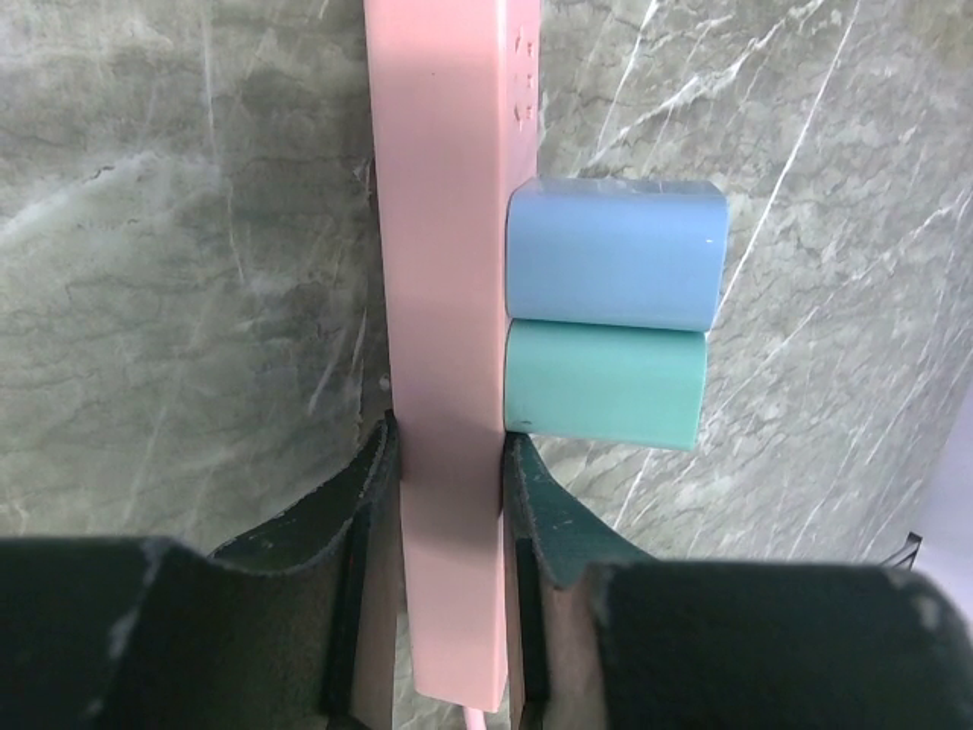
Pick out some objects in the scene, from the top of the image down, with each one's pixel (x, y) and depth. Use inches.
1. blue cylinder: [646, 254], 4.5 in
2. teal green cylinder: [640, 387], 4.9 in

